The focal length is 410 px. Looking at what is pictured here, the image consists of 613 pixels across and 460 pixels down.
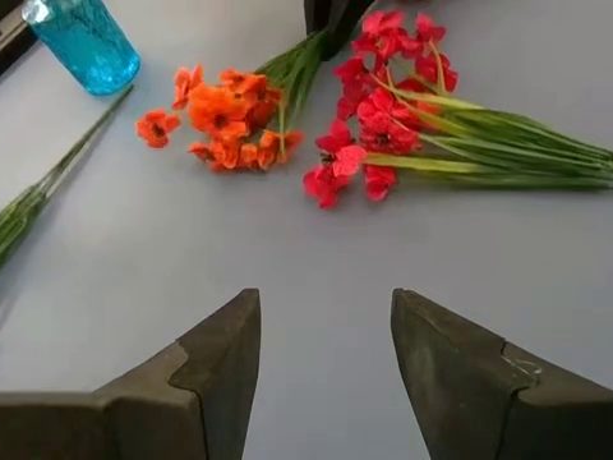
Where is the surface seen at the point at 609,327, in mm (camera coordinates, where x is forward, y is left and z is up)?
(223, -160, -52)

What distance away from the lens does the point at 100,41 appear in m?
0.359

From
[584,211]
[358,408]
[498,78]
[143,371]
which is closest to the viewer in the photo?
[143,371]

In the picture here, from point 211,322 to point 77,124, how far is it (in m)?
0.378

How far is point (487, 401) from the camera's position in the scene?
0.065 metres

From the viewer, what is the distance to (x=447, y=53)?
33.1 cm

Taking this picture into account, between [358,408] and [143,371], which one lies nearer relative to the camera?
[143,371]

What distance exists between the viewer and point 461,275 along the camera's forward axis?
0.250 m

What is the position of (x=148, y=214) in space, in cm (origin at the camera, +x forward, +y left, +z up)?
(31.7, 12.3, 1.2)

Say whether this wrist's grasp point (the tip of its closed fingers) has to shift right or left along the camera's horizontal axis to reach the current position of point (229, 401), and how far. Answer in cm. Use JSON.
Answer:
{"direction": "left", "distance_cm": 1.9}

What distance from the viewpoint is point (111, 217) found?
32.3 cm

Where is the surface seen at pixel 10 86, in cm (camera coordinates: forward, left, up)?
(43.4, 32.2, 15.6)

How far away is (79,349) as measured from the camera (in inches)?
10.89

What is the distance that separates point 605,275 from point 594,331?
0.034 metres

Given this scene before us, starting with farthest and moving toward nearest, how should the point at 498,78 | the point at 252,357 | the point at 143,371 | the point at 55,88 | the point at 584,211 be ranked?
the point at 55,88
the point at 498,78
the point at 584,211
the point at 252,357
the point at 143,371

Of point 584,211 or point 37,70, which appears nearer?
point 584,211

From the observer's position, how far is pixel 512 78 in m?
0.309

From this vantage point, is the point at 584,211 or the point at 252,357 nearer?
the point at 252,357

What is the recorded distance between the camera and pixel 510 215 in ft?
0.859

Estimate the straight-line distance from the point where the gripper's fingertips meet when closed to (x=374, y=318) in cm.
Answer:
14.7

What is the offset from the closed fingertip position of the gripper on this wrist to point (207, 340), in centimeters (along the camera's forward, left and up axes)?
(-3.5, 2.4, 0.0)

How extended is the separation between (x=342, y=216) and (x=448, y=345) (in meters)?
0.210

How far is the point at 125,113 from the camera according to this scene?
1.233ft

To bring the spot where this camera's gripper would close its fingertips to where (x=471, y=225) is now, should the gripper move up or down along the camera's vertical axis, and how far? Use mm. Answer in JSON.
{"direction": "up", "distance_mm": 23}

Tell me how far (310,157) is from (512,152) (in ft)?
0.442

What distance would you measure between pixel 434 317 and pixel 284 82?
272 mm

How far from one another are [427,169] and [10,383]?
0.318 metres
